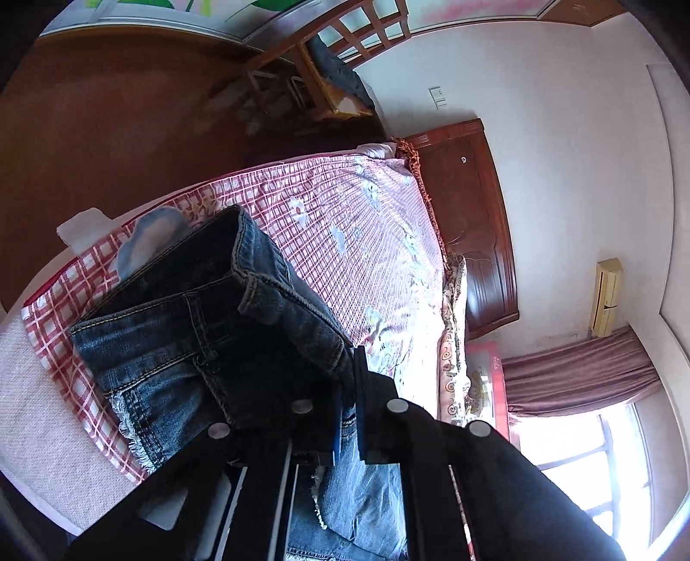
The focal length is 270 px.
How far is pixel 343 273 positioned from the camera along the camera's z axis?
39.7 centimetres

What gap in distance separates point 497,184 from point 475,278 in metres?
0.767

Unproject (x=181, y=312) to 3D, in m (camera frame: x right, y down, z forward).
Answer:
(-0.099, 0.013, 0.139)

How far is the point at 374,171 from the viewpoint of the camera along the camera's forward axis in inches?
28.53

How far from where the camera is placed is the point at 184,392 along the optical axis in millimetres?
129

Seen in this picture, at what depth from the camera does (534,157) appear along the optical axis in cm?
139.2

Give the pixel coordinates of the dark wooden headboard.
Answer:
[474,224]

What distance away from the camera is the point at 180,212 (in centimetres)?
16.2

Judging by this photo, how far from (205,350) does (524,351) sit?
297.4cm

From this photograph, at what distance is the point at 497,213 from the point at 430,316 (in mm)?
1183

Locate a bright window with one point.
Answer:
(595, 474)

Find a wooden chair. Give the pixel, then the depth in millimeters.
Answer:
(314,80), 644 millimeters

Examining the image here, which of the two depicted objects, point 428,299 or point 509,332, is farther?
point 509,332

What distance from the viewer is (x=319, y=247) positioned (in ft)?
1.124

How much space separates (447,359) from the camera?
44.51 inches

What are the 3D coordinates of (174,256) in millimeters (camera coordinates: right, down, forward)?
(-115, -23, 151)

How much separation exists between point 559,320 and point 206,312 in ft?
9.511

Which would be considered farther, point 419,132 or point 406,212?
point 419,132

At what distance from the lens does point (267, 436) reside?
0.213 feet
